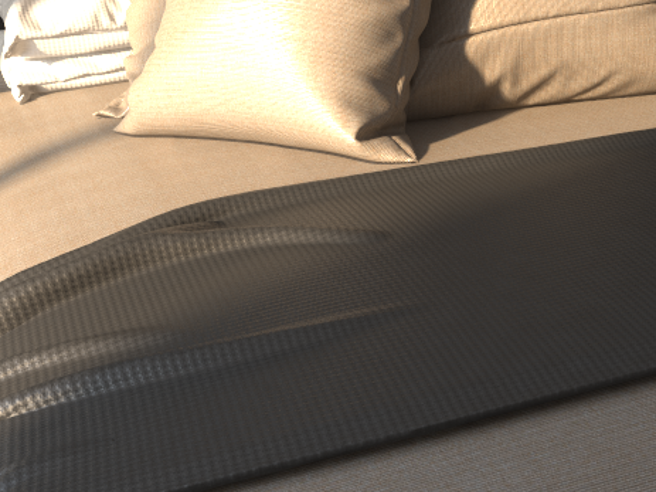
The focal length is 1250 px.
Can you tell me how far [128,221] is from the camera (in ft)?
5.55

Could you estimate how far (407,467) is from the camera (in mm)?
1066

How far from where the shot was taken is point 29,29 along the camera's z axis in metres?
2.32

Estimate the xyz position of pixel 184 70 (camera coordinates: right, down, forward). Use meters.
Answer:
(-0.20, -0.25, 1.90)

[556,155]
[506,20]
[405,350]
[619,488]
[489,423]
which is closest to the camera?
[619,488]

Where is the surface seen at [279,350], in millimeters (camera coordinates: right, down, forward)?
(-44, 101, 1228)

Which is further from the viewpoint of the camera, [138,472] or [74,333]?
[74,333]

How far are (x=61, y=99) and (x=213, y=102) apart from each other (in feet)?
1.78

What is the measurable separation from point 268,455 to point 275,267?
14.6 inches

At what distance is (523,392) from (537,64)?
96 centimetres

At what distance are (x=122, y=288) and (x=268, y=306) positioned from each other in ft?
0.64

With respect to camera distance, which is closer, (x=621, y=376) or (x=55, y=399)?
(x=621, y=376)

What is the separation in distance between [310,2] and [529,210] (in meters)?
0.51

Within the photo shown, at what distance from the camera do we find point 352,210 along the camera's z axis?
1550mm

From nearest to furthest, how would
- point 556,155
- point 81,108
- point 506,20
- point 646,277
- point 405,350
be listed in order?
point 405,350 → point 646,277 → point 556,155 → point 506,20 → point 81,108

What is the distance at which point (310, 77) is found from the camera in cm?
179

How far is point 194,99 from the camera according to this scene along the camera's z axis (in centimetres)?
190

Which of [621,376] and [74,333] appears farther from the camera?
[74,333]

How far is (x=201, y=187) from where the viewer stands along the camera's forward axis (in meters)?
1.77

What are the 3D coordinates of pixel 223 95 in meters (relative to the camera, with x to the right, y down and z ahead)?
(-0.14, -0.21, 1.87)

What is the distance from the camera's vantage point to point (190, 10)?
1.91 meters

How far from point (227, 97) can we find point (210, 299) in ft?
1.88

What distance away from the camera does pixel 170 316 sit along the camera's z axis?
4.41ft
